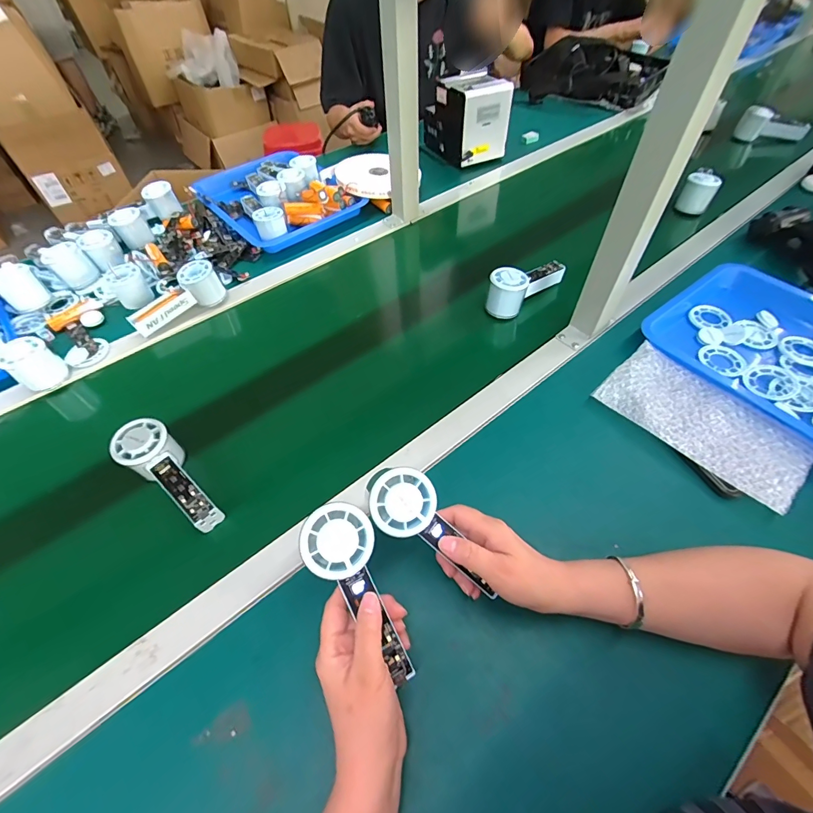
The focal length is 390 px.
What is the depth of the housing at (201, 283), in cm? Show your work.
Opposite edges: (188, 262), (215, 307)
True size ~ 8.7 cm
Size in pixels = sqrt((215 - 188)**2 + (307 - 262)**2) = 52 px
Depth = focal length * true size / size in pixels = 390 * 8.7 / 52 = 65.2 cm
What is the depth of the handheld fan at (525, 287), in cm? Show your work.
Opposite edges: (488, 288), (562, 280)
True size ~ 11.8 cm
Size in pixels = sqrt((562 - 488)**2 + (288 - 280)**2) = 74 px
Depth = focal length * true size / size in pixels = 390 * 11.8 / 74 = 62.2 cm
